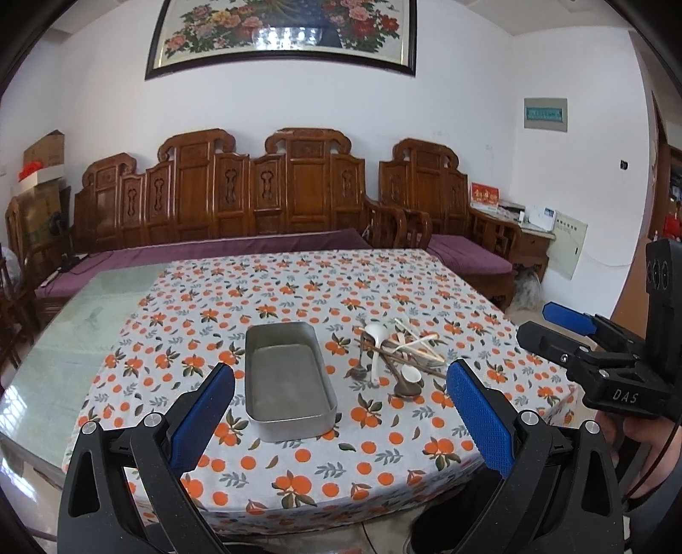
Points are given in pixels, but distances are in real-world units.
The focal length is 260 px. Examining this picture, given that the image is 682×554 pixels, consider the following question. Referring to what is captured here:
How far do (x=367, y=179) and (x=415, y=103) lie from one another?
67.7 centimetres

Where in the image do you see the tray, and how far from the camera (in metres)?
[290, 379], 0.416 metres

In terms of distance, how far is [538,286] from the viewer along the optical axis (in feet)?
5.207

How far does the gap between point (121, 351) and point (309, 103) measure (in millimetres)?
1597

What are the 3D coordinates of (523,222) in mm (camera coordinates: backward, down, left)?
(-1586, -510, -1385)

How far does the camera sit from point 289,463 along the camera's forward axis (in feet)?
0.929

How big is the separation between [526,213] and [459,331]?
5.976 ft

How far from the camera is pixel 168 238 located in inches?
52.92

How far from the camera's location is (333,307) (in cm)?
63.0

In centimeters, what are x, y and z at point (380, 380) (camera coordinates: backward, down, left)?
(-42.9, 15.6, -6.8)

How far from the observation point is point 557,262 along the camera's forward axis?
1.447 metres

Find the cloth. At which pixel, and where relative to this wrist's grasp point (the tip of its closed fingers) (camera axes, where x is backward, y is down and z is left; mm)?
[384, 290], offset (-588, -33, -121)

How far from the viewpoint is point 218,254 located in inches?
46.84

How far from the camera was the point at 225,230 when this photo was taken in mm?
1423

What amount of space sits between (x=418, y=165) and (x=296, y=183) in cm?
81.7

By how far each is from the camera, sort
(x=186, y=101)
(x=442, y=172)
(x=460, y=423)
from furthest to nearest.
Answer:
(x=442, y=172)
(x=186, y=101)
(x=460, y=423)

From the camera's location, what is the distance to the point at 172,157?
1231 mm

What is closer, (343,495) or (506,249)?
(343,495)

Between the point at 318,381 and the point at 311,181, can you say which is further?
the point at 311,181
